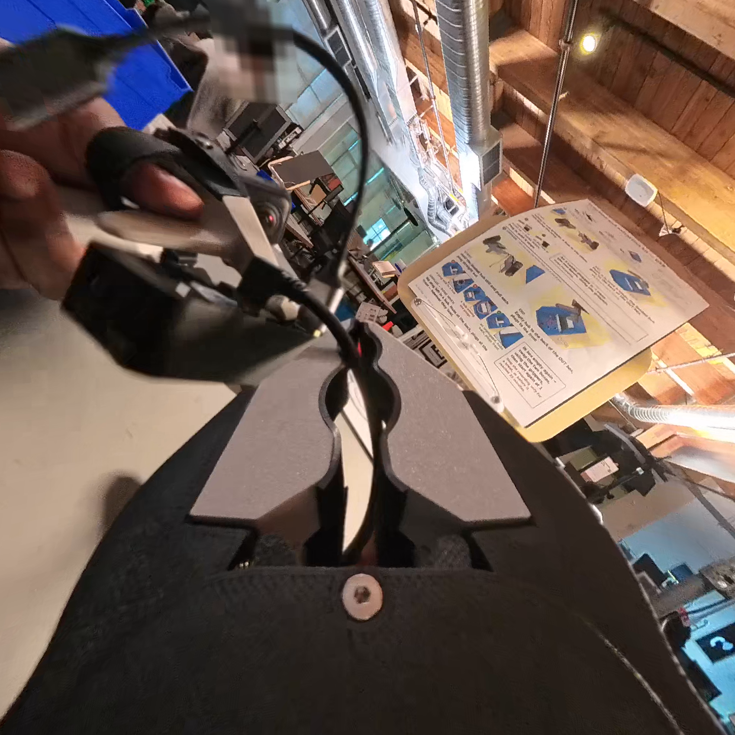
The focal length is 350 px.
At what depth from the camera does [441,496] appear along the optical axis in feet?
0.230

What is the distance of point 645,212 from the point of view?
3.629 m

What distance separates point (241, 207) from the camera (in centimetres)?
14.9

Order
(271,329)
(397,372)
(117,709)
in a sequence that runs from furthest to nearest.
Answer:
1. (271,329)
2. (397,372)
3. (117,709)

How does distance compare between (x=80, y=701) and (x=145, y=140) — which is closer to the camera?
(x=80, y=701)

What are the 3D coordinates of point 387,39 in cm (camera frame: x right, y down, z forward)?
(27.1, -447.5, 459.4)

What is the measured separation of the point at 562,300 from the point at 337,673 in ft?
1.868

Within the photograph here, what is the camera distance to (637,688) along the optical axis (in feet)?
0.149

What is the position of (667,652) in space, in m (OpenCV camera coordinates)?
(0.043, 0.041, 0.052)

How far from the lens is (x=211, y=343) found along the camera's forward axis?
0.380 ft

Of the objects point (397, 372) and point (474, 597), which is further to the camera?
point (397, 372)

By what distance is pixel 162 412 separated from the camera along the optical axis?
20.9cm

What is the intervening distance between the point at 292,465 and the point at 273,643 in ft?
0.107

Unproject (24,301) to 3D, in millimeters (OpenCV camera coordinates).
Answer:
(-181, -35, 180)

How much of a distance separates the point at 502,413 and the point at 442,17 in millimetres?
3684

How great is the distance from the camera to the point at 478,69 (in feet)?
9.957

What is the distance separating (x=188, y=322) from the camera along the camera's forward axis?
107mm

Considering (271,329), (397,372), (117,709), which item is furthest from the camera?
(271,329)

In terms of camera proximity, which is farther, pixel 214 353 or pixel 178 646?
pixel 214 353

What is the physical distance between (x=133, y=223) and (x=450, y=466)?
13.8 cm

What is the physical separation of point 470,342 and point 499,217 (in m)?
0.236

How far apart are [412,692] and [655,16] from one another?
3.817 m

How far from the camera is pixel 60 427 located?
15.7cm
